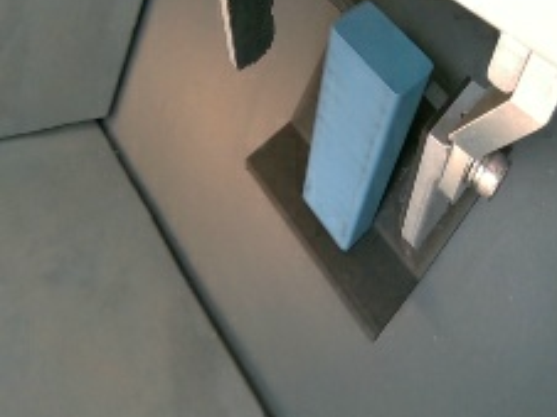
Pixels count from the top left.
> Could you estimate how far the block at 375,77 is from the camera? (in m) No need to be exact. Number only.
0.16
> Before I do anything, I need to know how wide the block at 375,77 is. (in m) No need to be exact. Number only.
0.04
